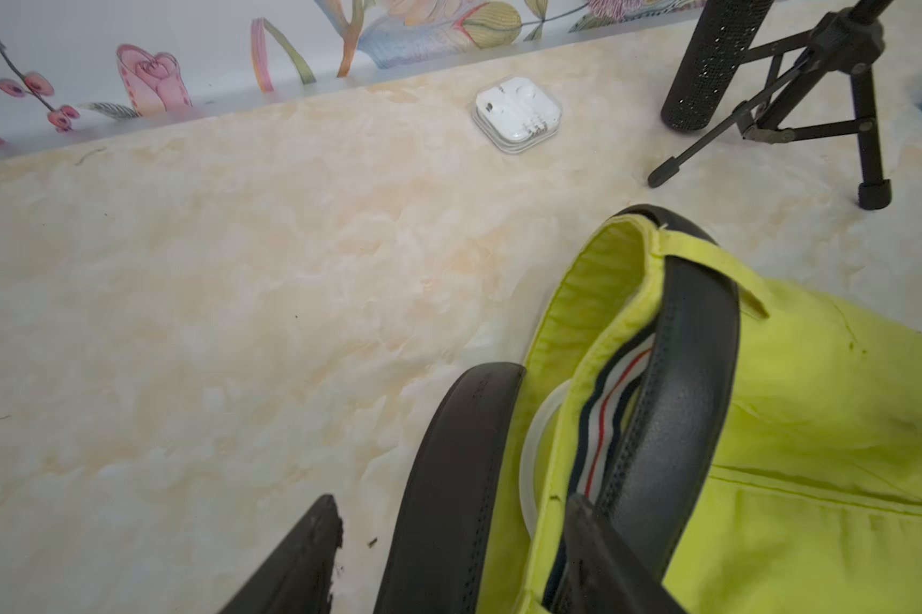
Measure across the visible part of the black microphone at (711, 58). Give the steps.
Physical size ≈ 3.7 cm
Edge pixels: (688, 46), (735, 71)
Apparent size = sqrt((735 - 688)^2 + (71 - 46)^2) = 53 px
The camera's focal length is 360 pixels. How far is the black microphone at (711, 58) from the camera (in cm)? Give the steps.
Distance = focal length * physical size / apparent size = 360 * 3.7 / 53 = 25.1 cm
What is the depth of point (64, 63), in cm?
27.4
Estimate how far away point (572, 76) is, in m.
0.329
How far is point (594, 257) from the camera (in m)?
0.183
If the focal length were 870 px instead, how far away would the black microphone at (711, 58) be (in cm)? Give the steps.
Distance = focal length * physical size / apparent size = 870 * 3.7 / 53 = 60.7 cm
